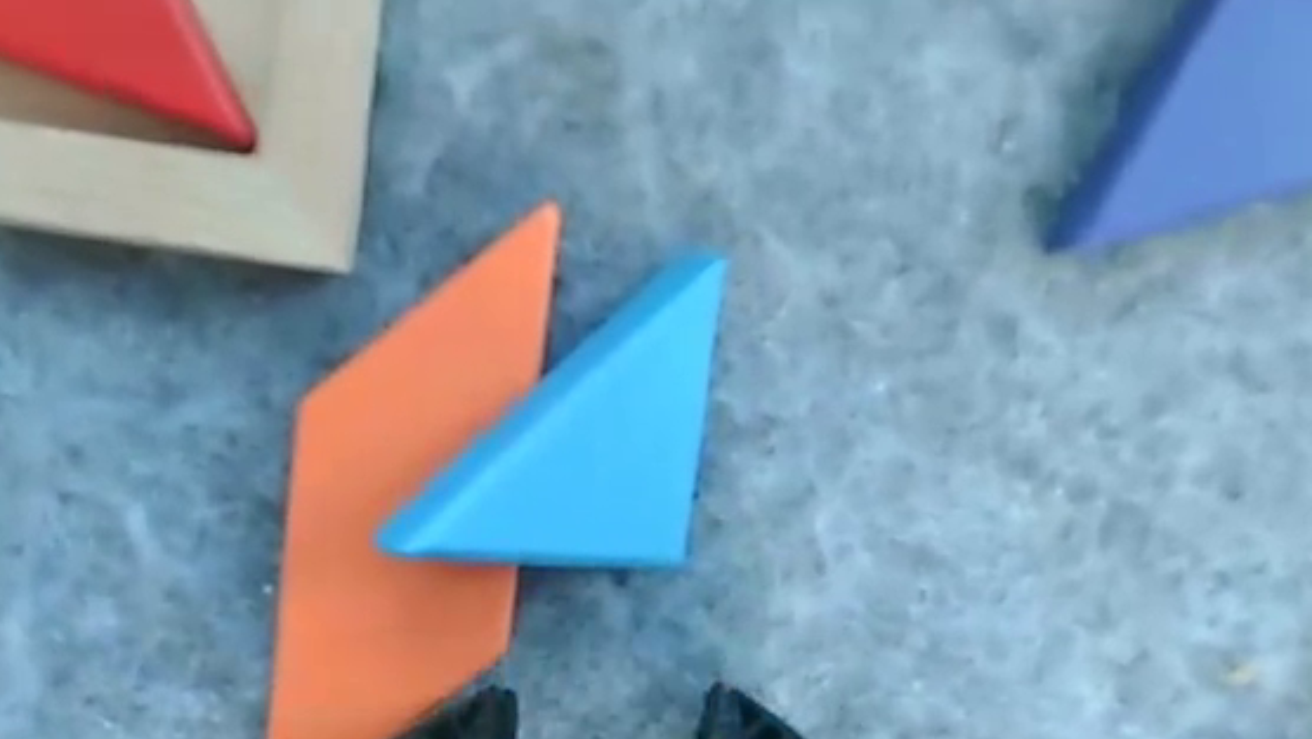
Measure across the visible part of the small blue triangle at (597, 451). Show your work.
Physical size ~ 2.4 cm
Opposite edges: (536, 385), (688, 549)
Apparent size = sqrt((688 - 536)**2 + (549 - 385)**2) = 224 px
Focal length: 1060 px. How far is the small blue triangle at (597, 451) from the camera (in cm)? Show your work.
Distance = focal length * physical size / apparent size = 1060 * 2.4 / 224 = 11.4 cm
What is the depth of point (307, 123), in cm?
10.8
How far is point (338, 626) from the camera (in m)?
0.115
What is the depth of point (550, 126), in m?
0.115
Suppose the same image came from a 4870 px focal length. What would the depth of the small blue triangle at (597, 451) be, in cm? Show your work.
Distance = focal length * physical size / apparent size = 4870 * 2.4 / 224 = 52.2 cm
